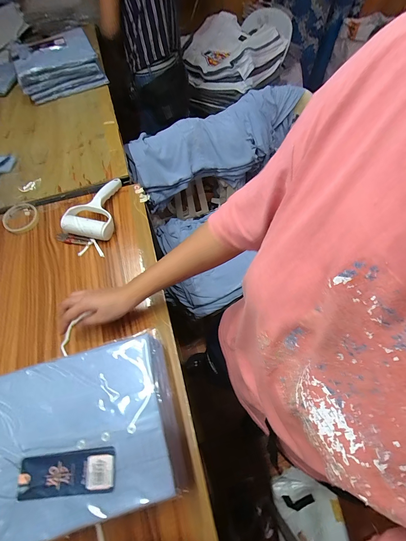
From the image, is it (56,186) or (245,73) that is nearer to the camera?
(56,186)

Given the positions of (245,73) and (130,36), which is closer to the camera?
(130,36)

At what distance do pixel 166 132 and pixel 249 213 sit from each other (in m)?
0.71

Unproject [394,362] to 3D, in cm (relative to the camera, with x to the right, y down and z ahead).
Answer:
(12.4, 6.0, 16.6)

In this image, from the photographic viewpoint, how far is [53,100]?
2.880 feet

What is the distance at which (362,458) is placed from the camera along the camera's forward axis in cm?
17.0

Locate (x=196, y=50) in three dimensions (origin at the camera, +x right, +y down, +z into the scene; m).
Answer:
(-0.035, -1.253, 1.450)

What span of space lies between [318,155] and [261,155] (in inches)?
36.53

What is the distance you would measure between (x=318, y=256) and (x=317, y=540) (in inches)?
49.17

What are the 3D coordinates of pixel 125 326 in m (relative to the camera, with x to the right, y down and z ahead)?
(-0.154, 0.112, 0.506)

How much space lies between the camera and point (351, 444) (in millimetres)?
177

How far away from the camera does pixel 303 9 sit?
184.3cm

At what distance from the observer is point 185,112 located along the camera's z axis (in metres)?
1.30

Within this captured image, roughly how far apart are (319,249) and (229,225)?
0.19 metres

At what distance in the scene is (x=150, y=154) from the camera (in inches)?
34.22

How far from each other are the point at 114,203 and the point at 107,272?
19.4cm

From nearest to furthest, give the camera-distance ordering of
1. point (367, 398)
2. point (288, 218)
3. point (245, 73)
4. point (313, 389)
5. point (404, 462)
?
point (404, 462) < point (367, 398) < point (313, 389) < point (288, 218) < point (245, 73)

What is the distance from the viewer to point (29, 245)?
625mm

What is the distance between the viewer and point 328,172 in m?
0.20

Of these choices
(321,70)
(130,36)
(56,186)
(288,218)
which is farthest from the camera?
(321,70)

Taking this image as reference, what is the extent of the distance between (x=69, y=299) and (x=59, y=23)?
147.4cm

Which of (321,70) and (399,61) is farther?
(321,70)

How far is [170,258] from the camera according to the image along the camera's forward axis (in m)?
0.43
